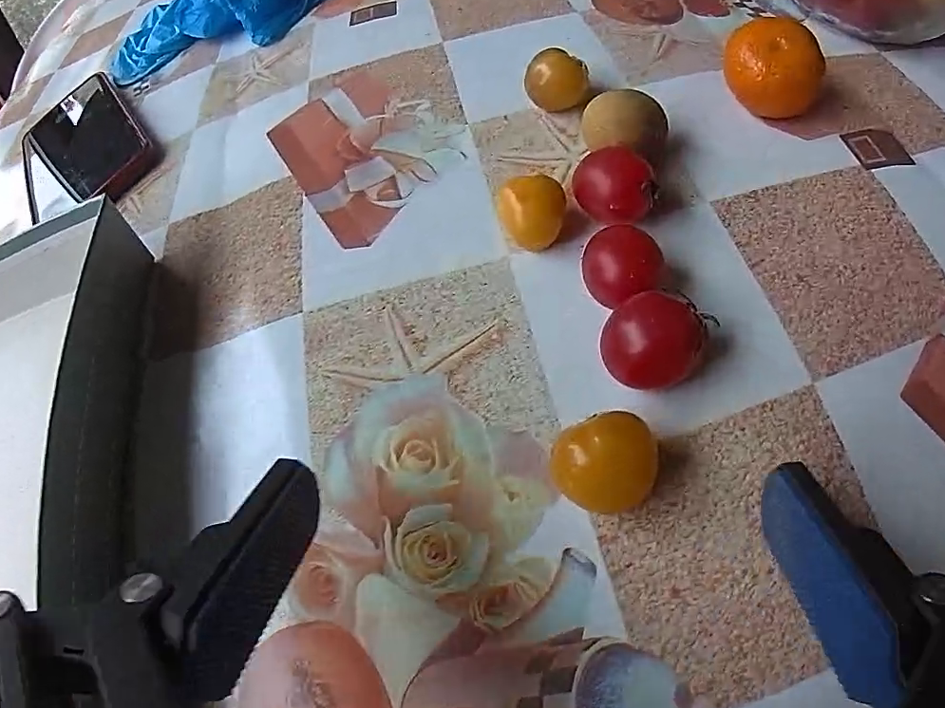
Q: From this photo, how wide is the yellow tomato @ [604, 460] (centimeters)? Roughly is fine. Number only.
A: 2
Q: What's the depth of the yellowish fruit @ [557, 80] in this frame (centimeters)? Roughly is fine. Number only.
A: 19
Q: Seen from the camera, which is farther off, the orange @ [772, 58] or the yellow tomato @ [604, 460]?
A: orange
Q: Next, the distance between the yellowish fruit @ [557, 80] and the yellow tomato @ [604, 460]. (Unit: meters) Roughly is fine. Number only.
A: 0.13
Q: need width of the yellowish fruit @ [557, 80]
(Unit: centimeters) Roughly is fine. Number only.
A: 2
